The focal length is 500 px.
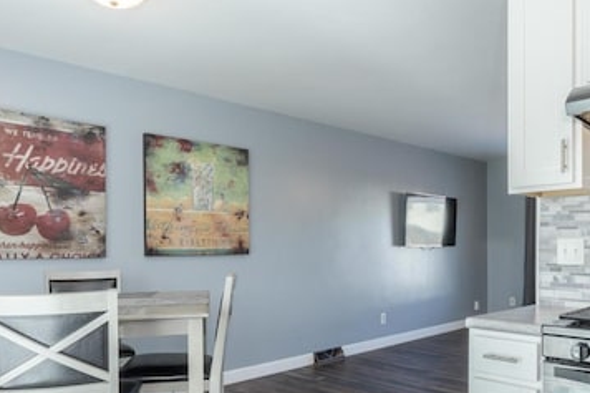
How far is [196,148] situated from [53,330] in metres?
2.65

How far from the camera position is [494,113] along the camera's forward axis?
4731 millimetres

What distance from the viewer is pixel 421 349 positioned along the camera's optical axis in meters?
5.44

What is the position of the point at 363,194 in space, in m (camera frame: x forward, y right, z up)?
(5.57, 0.79, 0.01)

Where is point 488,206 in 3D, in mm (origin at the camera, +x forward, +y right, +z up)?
(7331, 2967, -148)

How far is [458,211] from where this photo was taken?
22.4ft

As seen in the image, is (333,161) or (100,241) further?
(333,161)

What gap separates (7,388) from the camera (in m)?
1.82

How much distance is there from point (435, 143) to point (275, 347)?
3235mm

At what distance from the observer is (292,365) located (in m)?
4.71

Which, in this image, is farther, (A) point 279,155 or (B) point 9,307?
(A) point 279,155

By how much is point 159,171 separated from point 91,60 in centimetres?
87

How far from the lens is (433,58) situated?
3.45 meters

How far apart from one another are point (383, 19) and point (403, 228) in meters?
3.42

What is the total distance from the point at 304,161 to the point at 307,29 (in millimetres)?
2093

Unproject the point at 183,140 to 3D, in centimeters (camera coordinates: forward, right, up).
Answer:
(428, -87, 43)

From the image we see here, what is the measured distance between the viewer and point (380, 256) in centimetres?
571

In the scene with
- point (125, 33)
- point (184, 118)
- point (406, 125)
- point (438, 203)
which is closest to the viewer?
point (125, 33)

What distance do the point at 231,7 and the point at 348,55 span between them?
914 millimetres

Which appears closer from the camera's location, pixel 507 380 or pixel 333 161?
pixel 507 380

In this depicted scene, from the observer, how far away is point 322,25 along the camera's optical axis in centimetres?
301

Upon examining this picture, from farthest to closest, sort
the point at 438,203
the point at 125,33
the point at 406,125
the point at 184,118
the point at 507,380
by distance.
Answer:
the point at 438,203 → the point at 406,125 → the point at 184,118 → the point at 125,33 → the point at 507,380

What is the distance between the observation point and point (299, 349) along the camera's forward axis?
4.82 m
